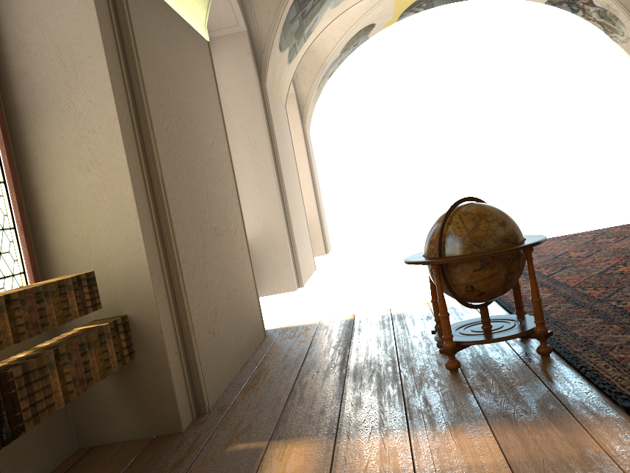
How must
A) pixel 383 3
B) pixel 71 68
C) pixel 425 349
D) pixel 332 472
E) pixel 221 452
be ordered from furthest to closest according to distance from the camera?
pixel 383 3 → pixel 425 349 → pixel 71 68 → pixel 221 452 → pixel 332 472

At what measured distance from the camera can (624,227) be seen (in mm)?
13264

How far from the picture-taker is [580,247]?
11.5 m

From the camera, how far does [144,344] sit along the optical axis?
529cm

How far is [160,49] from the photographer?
6.38m

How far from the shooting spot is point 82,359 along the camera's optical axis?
4.43 m

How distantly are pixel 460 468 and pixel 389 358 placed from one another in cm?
272

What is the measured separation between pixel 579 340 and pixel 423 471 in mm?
2636

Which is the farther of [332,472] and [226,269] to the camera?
[226,269]

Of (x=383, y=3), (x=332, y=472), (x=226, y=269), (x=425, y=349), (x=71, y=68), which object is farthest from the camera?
(x=383, y=3)

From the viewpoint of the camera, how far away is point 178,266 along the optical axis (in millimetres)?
5680

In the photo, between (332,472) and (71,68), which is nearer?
(332,472)

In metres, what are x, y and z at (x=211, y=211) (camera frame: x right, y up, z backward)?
(-1.13, 0.28, -7.20)

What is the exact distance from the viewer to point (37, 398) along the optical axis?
381 cm

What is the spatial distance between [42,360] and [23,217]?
1.63m

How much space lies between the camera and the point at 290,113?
20779 mm

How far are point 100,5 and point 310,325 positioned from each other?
5094mm

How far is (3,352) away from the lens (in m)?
4.66

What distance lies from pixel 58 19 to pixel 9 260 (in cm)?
191

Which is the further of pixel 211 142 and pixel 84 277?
pixel 211 142

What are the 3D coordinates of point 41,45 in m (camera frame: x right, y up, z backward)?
(-2.15, 1.50, -5.21)

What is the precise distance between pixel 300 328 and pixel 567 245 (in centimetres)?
596

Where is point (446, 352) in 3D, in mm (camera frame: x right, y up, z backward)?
(1117, -993, -5504)
